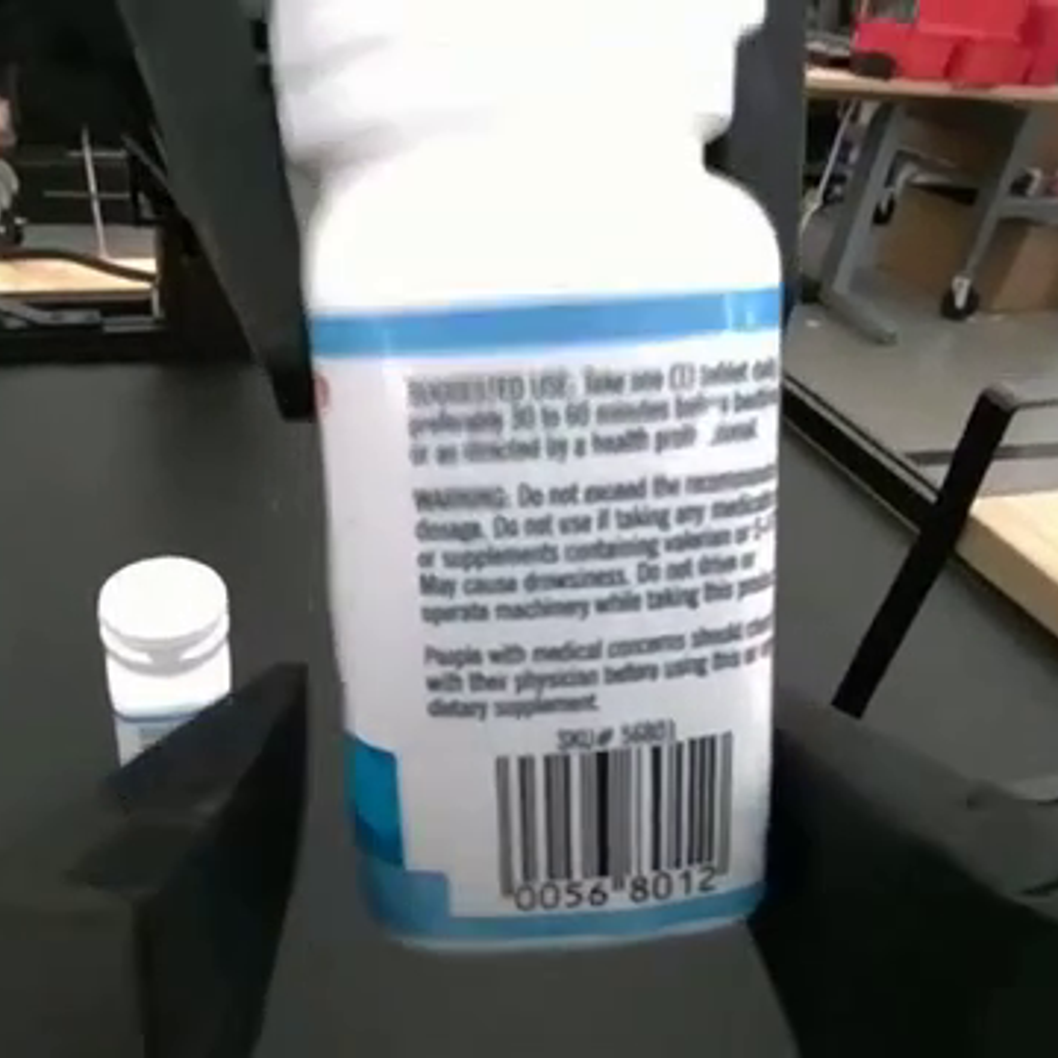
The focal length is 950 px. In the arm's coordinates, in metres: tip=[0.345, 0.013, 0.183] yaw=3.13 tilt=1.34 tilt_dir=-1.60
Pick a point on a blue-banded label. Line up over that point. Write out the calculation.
Blue-banded label: pixel (551, 589)
Going straight down, the gripper lands at: (499, 695)
Error right in the image: about 0.000 m
Error up in the image: about -0.019 m, after correcting for the viewing angle (in raw pixels, the point is above the landing spot)
Image right, in the arm's axes = (cos(yaw), sin(yaw)) = (cos(3.13), sin(3.13)) = (-1.000, 0.012)
Image up, in the arm's axes = (-sin(yaw), cos(yaw)) = (-0.012, -1.000)
Move = error right * image right + error up * image up = 0.000 * (-1.000, 0.012) + (-0.019) * (-0.012, -1.000) = (0.000, 0.019) m
New position = tip + move = (0.345, 0.013) + (0.000, 0.019) = (0.345, 0.032) m
Distance to move = sqrt(0.000^2 + 0.019^2) = 0.019 m
Lined up to begin with (within 0.02 m)? 0.019 < 0.02, so yes
